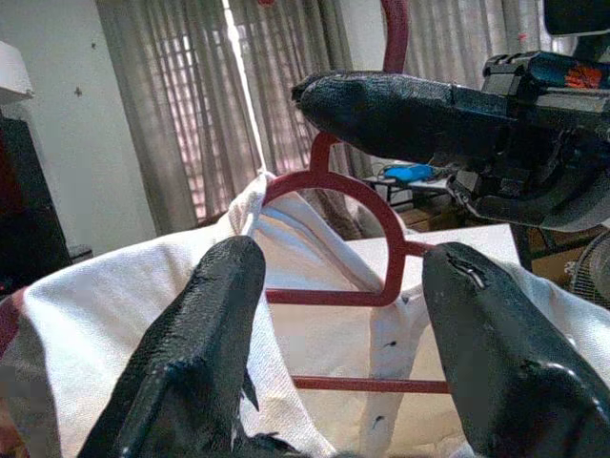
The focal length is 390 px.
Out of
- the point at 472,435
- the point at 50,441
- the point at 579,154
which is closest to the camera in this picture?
the point at 472,435

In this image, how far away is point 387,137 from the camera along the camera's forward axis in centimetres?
14.1

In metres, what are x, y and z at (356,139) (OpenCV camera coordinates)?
(0.018, -0.032, 0.142)

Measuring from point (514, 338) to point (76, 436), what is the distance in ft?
0.686

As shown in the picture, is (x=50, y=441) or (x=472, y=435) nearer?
(x=472, y=435)

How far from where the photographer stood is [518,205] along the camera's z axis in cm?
15.7

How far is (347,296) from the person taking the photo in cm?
19.7

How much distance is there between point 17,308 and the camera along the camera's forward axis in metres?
0.194

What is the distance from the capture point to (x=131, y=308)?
191 millimetres

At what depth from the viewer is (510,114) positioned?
14.1 centimetres

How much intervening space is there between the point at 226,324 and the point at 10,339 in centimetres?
18.7

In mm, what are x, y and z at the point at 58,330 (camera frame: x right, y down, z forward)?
(-125, 53, 191)

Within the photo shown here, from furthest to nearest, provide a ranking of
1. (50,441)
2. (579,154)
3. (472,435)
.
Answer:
(50,441) → (579,154) → (472,435)

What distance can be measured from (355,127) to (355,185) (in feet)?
0.116

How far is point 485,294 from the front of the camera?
0.072 meters

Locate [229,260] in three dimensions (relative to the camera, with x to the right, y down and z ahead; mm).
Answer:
(-17, 8, 84)

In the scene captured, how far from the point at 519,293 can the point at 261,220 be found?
0.138 m

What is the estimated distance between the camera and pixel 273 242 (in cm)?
20.0

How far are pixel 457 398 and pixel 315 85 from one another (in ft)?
0.348

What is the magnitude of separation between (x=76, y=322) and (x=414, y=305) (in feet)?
0.573

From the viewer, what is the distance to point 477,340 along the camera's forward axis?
0.072 m

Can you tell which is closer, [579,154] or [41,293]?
[579,154]
